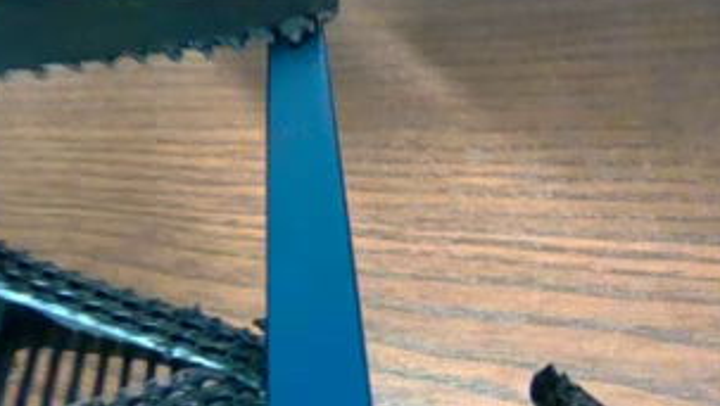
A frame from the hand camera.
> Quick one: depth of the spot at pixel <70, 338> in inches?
6.2 inches
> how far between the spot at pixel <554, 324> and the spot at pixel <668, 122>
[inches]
3.2 inches
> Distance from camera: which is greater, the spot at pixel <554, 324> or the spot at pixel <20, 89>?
the spot at pixel <20, 89>
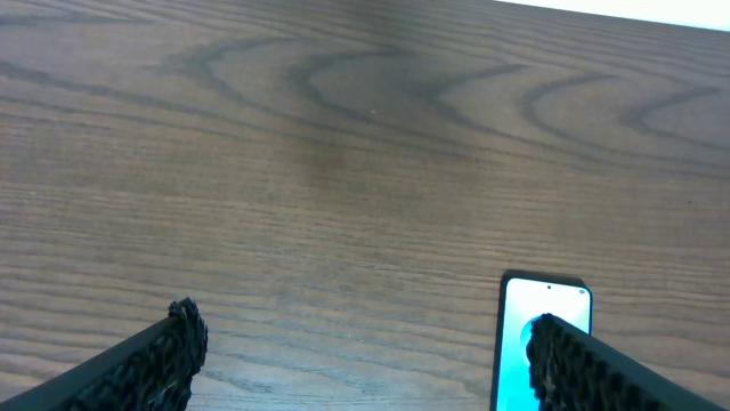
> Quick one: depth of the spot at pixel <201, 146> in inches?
11.6 inches
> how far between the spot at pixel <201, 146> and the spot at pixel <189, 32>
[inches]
4.0 inches
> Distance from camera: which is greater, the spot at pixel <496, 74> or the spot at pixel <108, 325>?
the spot at pixel <496, 74>
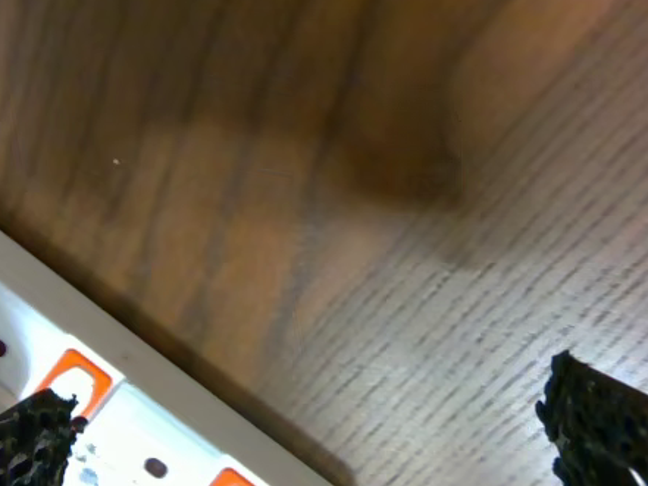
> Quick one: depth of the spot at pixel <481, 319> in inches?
5.3 inches
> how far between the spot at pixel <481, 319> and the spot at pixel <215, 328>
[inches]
3.1 inches
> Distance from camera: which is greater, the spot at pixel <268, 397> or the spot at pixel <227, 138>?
the spot at pixel <268, 397>
